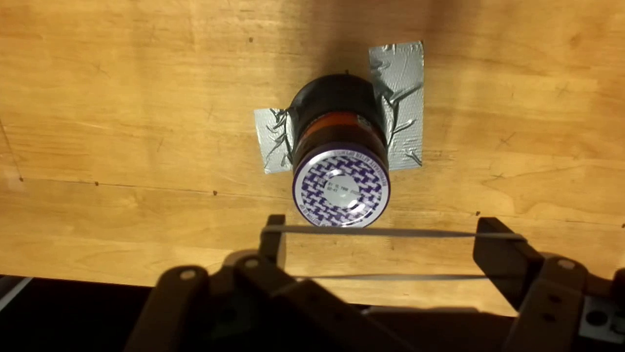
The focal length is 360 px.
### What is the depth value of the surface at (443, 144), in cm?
approx. 36.1 centimetres

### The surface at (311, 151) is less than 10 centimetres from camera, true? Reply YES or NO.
NO

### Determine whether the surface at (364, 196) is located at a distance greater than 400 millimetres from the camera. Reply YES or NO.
NO

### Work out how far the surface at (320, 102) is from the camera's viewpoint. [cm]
approx. 29.9 centimetres

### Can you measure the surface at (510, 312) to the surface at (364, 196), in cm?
approx. 35.5 centimetres

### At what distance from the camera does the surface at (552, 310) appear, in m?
approx. 0.087 metres

